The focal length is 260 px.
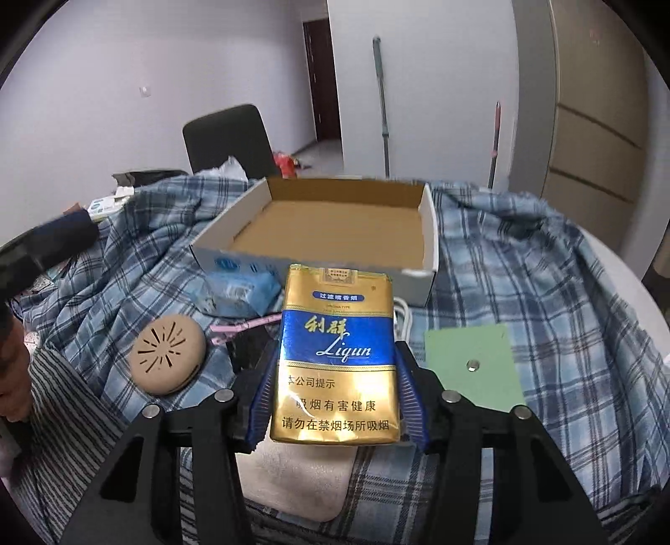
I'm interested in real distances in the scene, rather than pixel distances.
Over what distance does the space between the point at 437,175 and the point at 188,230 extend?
4.205 ft

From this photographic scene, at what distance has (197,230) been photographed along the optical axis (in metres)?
0.348

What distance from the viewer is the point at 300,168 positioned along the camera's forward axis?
9.308 feet

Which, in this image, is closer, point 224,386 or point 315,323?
point 315,323

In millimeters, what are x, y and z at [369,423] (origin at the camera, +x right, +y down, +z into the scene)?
(14, 56, 89)

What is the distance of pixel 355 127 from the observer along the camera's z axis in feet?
3.970

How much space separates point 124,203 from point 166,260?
135 mm

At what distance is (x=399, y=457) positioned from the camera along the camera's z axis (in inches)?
4.83

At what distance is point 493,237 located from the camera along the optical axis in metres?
0.279

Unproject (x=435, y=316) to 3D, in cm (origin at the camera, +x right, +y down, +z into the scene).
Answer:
(8.6, 3.1, 20.4)

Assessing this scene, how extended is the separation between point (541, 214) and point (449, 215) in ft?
0.425

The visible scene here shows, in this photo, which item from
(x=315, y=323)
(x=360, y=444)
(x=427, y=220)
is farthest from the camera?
(x=427, y=220)

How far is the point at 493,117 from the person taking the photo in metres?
0.908

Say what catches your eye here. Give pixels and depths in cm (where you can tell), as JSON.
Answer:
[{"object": "white towel", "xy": [302, 481], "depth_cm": 11.0}, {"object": "black chair", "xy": [226, 138], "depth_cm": 89.0}, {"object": "puff", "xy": [167, 360], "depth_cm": 17.1}, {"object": "open cardboard box", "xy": [431, 234]}, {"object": "green card", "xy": [473, 360], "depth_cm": 15.7}, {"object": "pink clip", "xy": [238, 327], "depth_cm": 17.9}]

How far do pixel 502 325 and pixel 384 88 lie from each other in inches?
51.61

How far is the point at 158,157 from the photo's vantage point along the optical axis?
138.1 centimetres

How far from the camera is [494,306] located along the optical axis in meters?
0.202

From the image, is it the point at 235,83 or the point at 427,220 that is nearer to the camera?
the point at 427,220
